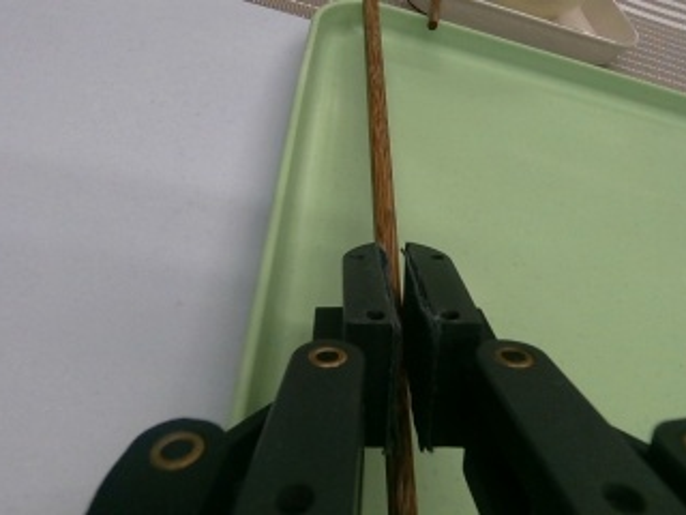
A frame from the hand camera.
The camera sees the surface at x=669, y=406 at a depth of 13 centimeters.
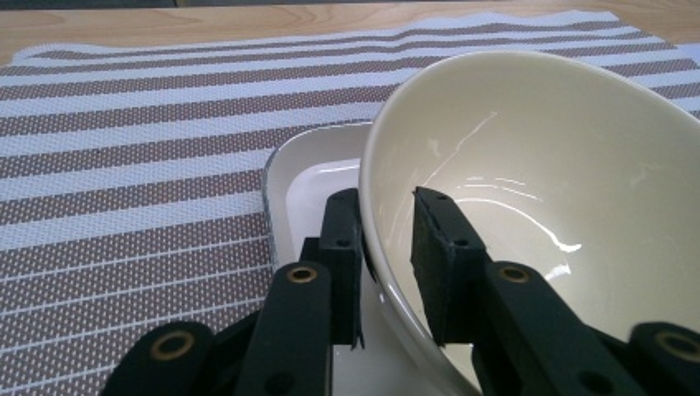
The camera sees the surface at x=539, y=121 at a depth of 13 centimeters.
